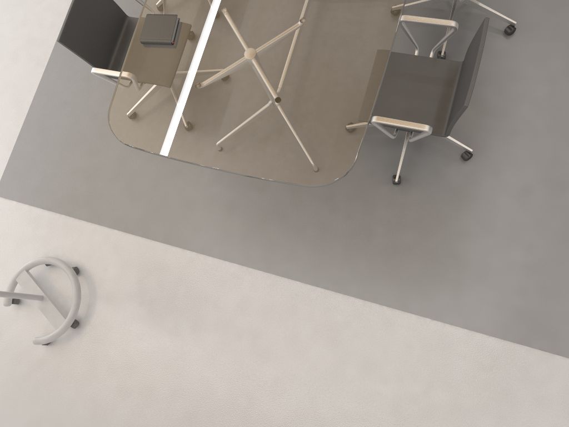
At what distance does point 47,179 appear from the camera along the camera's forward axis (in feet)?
11.2

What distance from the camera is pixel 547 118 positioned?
275 cm

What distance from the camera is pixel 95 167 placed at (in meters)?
3.35

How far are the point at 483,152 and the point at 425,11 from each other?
982 mm

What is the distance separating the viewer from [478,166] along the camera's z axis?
9.11 feet

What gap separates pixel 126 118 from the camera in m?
2.52

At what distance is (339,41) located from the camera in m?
2.35

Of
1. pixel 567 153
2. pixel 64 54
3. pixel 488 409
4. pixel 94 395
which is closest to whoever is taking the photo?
pixel 488 409

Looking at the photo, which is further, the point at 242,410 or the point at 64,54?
the point at 64,54

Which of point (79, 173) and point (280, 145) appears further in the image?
point (79, 173)

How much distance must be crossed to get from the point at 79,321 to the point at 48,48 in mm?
2056

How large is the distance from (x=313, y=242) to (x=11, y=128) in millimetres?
2406

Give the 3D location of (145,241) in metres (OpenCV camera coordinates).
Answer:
(-0.88, 0.18, 3.14)

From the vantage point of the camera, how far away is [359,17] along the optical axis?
92.6 inches

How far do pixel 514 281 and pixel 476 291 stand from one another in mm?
199

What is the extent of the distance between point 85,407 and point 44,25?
9.14 ft

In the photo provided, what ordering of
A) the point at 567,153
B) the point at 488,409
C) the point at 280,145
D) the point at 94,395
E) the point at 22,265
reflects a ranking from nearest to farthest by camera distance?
1. the point at 280,145
2. the point at 488,409
3. the point at 567,153
4. the point at 94,395
5. the point at 22,265

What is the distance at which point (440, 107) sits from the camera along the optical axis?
97.2 inches

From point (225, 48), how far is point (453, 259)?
5.39 ft

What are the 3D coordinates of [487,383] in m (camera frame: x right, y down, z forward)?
(1.04, 0.87, 2.52)

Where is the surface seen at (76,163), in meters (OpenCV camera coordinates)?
(-1.43, -0.34, 3.39)

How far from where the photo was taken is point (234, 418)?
276 cm

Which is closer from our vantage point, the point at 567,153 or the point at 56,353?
the point at 567,153
